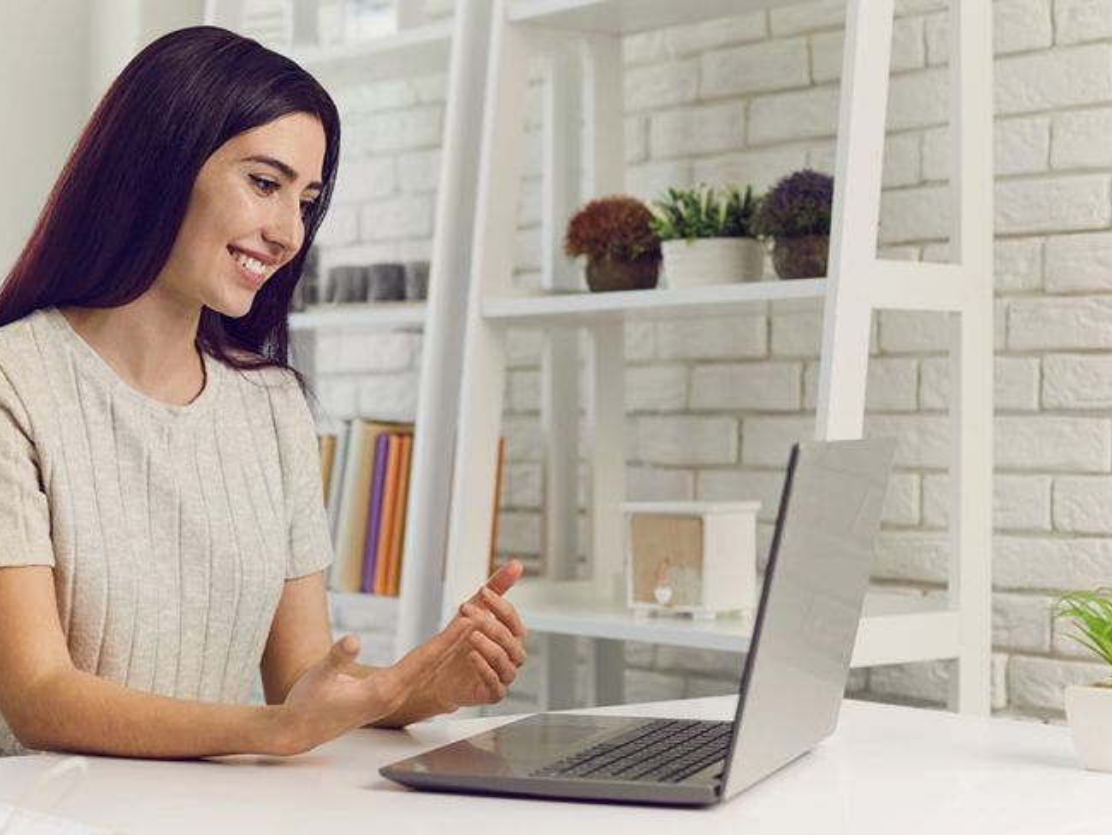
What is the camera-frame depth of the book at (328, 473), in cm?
331.6
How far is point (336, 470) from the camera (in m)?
3.260
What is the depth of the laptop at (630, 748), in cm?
152.7
